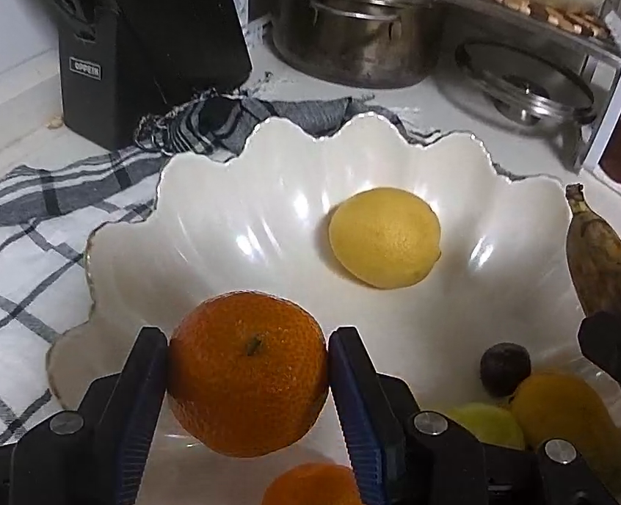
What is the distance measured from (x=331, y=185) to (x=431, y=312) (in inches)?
3.77

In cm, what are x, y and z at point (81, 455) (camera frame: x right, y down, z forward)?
(-3.8, 3.6, 6.5)

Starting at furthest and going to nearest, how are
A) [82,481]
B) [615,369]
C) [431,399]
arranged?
1. [431,399]
2. [615,369]
3. [82,481]

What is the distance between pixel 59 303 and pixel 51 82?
226mm

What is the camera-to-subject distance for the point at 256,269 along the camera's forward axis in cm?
25.3

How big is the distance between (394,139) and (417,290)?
0.304 feet

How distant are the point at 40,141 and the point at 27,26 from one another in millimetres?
106

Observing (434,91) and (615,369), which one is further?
(434,91)

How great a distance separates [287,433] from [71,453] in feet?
0.19

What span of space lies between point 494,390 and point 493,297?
0.214 ft

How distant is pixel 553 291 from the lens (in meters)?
0.24

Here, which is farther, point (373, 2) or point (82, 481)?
point (373, 2)

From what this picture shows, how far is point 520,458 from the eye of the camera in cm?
7.4

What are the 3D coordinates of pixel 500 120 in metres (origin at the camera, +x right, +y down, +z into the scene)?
(0.205, -0.135, 0.436)

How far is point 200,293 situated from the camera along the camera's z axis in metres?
0.23

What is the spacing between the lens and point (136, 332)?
0.610 feet

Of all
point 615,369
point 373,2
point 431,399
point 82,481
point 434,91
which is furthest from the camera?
point 434,91

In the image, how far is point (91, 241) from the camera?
0.18m

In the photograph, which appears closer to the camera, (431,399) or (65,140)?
(431,399)

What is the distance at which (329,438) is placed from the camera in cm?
20.1

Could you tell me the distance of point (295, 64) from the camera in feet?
1.46

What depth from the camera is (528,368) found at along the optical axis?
0.682 feet

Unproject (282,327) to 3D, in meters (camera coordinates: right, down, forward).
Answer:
(-0.007, 0.019, 0.114)
